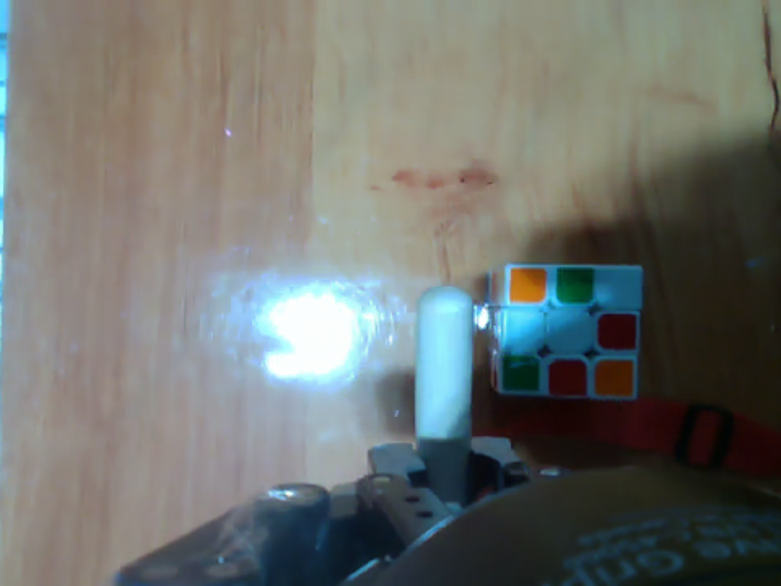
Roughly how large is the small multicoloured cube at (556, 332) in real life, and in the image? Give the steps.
Real span ≈ 5.7 cm
Opposite edges: (493, 332), (638, 332)
Span in the image = 638 - 493 = 145 px
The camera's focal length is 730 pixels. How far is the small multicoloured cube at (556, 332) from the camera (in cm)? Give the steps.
Distance = focal length * real span / span in the image = 730 * 5.7 / 145 = 28.7 cm
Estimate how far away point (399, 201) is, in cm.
36.9
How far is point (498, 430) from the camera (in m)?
0.359
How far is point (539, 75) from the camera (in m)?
0.361
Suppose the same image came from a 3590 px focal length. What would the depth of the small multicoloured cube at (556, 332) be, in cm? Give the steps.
Distance = focal length * real span / span in the image = 3590 * 5.7 / 145 = 141.1 cm
